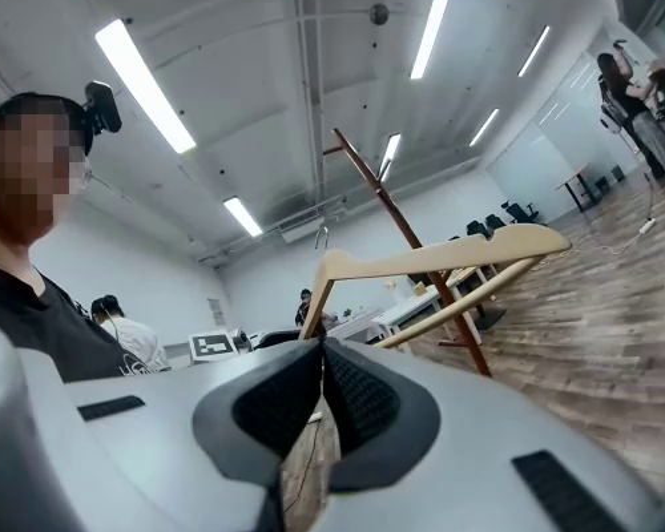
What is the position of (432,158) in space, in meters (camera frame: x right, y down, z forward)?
(2.683, -2.746, 4.534)

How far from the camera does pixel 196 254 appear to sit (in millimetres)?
3309

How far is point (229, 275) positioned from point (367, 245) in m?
3.158

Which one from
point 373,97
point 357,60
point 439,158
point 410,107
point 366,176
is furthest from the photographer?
point 439,158

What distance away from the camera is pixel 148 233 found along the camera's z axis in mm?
2202

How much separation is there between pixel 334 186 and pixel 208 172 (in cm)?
266.4

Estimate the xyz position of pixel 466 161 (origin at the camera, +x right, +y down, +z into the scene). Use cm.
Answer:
(374.7, -277.3, 453.6)

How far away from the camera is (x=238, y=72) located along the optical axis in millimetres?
1323

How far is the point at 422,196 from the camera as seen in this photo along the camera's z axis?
480.8cm

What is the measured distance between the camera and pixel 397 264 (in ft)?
0.608

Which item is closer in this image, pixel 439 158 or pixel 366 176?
pixel 366 176

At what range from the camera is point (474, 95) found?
10.225 ft

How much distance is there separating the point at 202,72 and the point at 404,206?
470.4 centimetres

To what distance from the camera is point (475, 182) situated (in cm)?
495.9

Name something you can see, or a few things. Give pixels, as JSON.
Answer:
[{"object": "hanger", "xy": [432, 264]}]

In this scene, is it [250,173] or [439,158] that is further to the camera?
[439,158]

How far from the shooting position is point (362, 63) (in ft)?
6.133

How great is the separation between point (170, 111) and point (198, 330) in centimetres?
284.7
